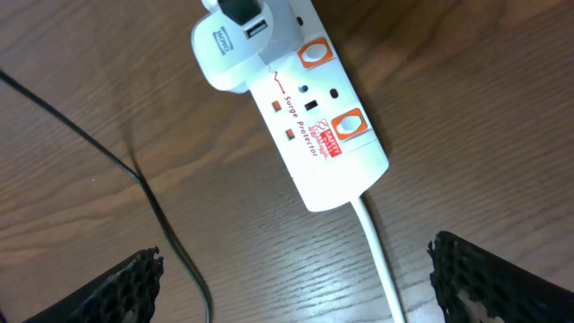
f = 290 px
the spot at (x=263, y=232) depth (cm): 25
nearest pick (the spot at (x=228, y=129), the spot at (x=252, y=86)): spot at (x=252, y=86)
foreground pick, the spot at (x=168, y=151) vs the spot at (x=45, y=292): spot at (x=168, y=151)
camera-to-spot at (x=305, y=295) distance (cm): 24
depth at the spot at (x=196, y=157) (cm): 26
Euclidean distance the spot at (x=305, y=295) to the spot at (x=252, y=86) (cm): 17
